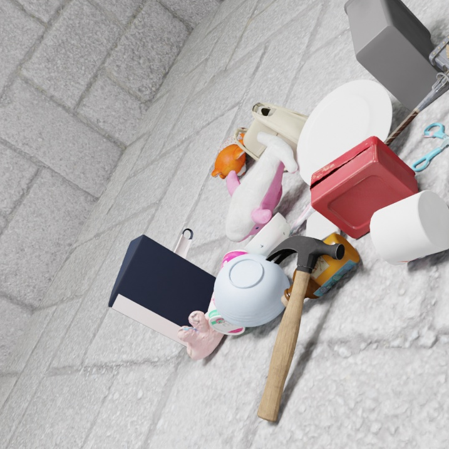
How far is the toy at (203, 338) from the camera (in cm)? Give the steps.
Edges: (188, 317), (216, 348)
Actual span: about 8.7 cm
Apparent span = sqrt((216 - 188)^2 + (348 - 317)^2) = 42 px
Focal length: about 570 px
Distance = focal length * actual span / apparent span = 570 * 8.7 / 42 = 118.1 cm
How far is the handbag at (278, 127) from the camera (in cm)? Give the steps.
Edges: (236, 132), (300, 132)
Actual span: about 15.6 cm
Apparent span = 300 - 236 = 64 px
Distance = focal length * actual span / apparent span = 570 * 15.6 / 64 = 138.9 cm
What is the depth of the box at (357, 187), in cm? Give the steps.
Edges: (323, 216), (399, 157)
Actual span: about 16.8 cm
Apparent span = sqrt((399 - 323)^2 + (216 - 157)^2) = 96 px
Distance = focal length * actual span / apparent span = 570 * 16.8 / 96 = 99.8 cm
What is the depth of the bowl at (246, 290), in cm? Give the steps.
Edges: (213, 286), (289, 286)
Actual span: about 14.5 cm
Apparent span = 289 - 213 = 76 px
Distance = focal length * actual span / apparent span = 570 * 14.5 / 76 = 108.8 cm
